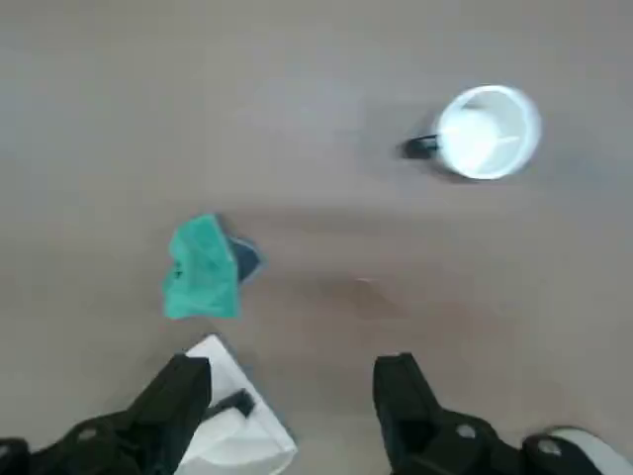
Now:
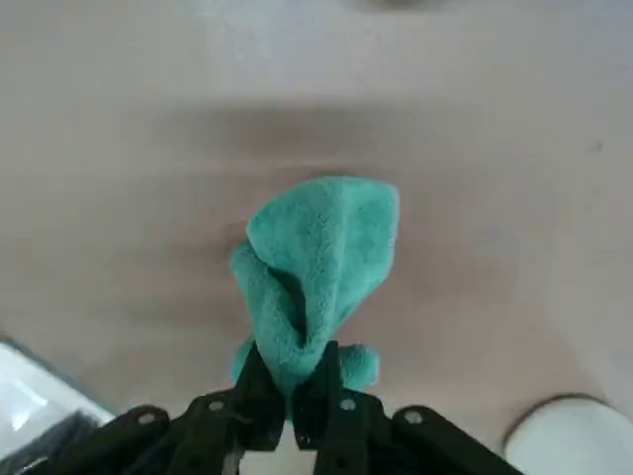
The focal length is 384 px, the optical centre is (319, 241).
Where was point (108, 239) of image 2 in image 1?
[293, 282]
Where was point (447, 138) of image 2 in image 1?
[481, 245]
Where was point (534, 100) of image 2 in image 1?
[529, 230]
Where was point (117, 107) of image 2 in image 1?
[317, 217]
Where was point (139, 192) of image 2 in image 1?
[317, 259]
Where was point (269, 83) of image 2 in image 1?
[392, 212]
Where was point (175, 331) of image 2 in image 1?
[315, 341]
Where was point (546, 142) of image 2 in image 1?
[537, 252]
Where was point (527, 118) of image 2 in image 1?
[525, 239]
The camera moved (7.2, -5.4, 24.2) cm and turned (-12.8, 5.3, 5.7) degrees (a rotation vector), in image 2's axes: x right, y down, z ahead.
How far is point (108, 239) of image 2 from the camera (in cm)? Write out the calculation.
Same point in image 1: (293, 282)
Lens distortion: small
With the camera's turn undone = (293, 282) rotated by (12.8, -5.3, -5.7) degrees = (257, 200)
Shift in x = 257 − 108 = 149 px
Pixels from centre = 257 − 319 = -62 px
Depth = (focal length × move right − pixels from centre × move ahead) ÷ shift = (384 × 7.2 − (-62) × 24.2) ÷ 149 = (2764.8 − (-1500.4)) ÷ 149 = 4265.2 ÷ 149 = 28.6 cm
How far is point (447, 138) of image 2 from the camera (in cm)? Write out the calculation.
Same point in image 1: (481, 245)
Lens distortion: small
With the camera's turn undone = (481, 245) rotated by (12.8, -5.3, -5.7) degrees = (440, 145)
Shift in x = 440 − 447 = -7 px, too small to triangulate
Depth by eye ≈ 26.7 cm
